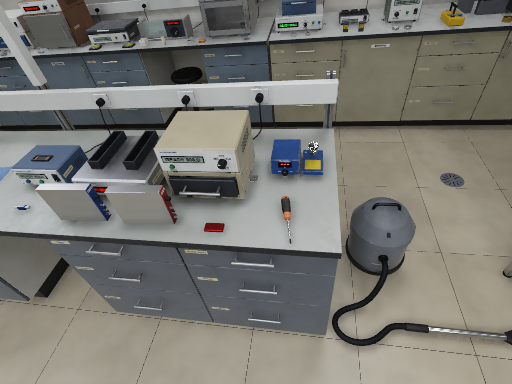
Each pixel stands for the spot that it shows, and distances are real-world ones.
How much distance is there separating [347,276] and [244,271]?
3.072ft

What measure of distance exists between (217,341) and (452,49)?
272.3 cm

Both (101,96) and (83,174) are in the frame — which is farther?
(101,96)

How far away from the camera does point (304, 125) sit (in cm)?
309.0

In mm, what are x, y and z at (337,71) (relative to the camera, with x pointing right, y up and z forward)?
(712, 1053, 2576)

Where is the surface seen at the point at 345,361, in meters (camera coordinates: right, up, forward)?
(0.459, -0.869, 1.513)

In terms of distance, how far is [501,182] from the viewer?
226.4 cm

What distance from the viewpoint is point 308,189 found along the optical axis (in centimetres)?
115.7

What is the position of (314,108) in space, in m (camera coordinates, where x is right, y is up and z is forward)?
(0.566, 0.808, 2.854)

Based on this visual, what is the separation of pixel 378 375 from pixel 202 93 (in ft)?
5.28

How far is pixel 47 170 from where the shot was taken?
1257mm

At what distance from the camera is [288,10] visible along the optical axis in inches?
97.24

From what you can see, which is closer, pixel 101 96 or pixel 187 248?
pixel 187 248

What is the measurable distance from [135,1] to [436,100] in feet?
10.12

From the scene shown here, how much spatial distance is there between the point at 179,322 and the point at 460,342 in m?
1.52

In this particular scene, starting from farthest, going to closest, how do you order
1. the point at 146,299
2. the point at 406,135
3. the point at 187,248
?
1. the point at 406,135
2. the point at 146,299
3. the point at 187,248

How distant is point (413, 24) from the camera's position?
93.18 inches

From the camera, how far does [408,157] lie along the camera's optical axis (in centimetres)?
258.3

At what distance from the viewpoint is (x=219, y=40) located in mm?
2594

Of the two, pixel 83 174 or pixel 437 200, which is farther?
pixel 437 200

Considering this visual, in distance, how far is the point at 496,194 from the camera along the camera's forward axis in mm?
2186

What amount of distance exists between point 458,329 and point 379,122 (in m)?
2.00

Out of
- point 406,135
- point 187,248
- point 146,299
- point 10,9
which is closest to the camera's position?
point 187,248
